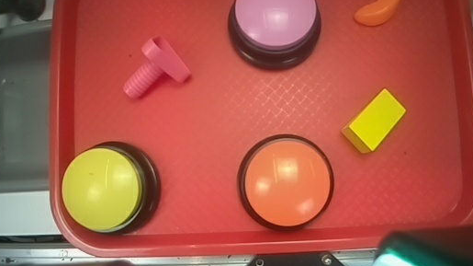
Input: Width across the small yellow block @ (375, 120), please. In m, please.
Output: 0.031 m.
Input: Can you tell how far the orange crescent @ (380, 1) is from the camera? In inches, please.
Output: 11.1 in.
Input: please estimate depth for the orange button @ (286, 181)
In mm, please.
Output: 251 mm.
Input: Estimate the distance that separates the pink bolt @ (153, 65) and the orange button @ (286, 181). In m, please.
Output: 0.157 m.
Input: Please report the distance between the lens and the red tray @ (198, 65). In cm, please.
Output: 29.1 cm.
